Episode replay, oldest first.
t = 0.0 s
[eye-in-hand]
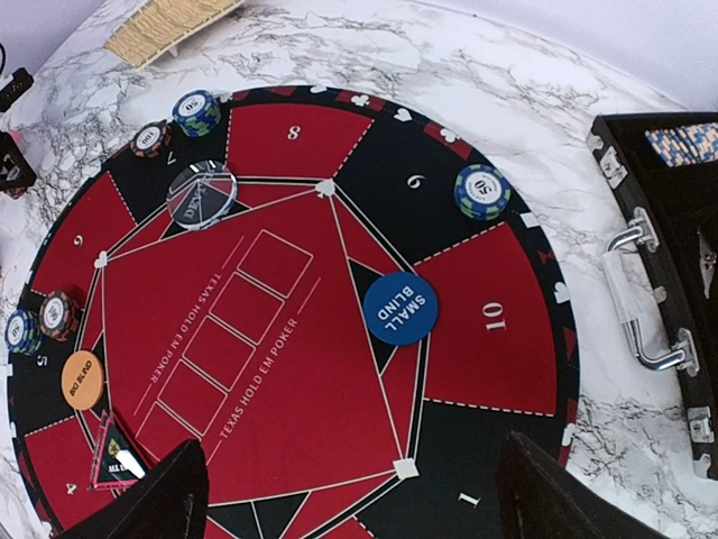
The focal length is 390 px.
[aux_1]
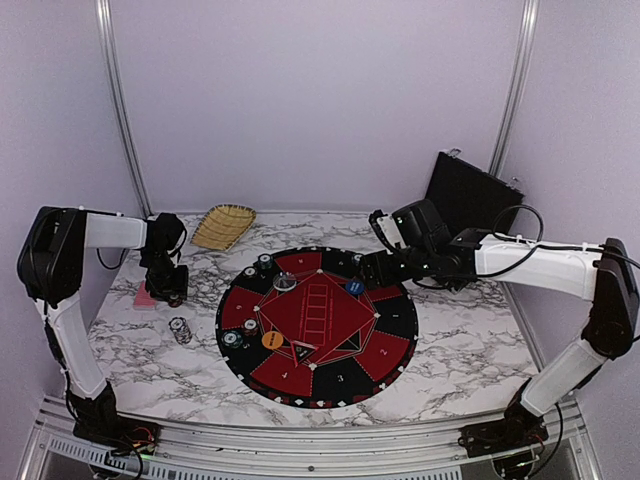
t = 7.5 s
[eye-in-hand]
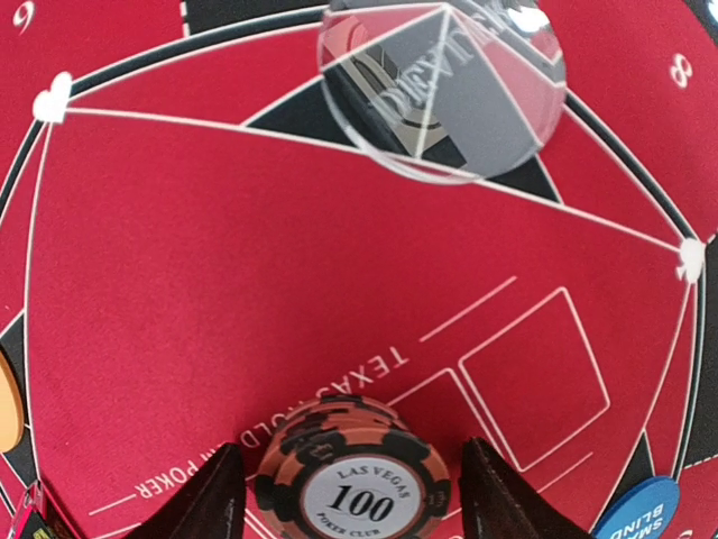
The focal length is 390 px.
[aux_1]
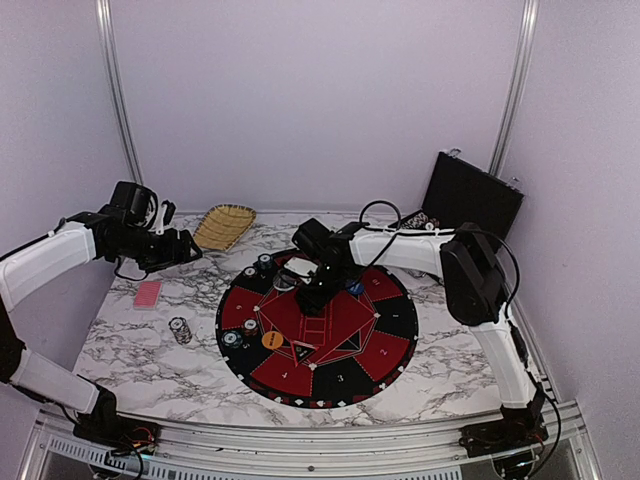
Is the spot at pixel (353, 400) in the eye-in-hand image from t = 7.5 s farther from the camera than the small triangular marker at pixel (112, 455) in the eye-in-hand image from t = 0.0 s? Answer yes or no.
No
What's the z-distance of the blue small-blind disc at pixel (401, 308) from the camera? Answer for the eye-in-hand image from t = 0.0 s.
246 mm
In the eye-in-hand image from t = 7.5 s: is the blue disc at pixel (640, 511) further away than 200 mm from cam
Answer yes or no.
No
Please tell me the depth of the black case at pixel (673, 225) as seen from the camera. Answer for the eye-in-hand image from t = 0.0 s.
229 mm
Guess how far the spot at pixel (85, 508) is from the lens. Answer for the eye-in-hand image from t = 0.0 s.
215 mm
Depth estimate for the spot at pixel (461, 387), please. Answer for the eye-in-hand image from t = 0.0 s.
228 mm
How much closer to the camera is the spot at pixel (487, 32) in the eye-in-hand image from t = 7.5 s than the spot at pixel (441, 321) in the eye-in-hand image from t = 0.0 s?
165 mm
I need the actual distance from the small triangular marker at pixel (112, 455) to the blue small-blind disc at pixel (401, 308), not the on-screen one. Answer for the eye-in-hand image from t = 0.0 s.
236 mm
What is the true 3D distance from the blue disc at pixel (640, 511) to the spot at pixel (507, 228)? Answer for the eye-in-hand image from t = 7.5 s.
128 mm
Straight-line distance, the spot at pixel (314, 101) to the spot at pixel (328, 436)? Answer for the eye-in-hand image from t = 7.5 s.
74 mm
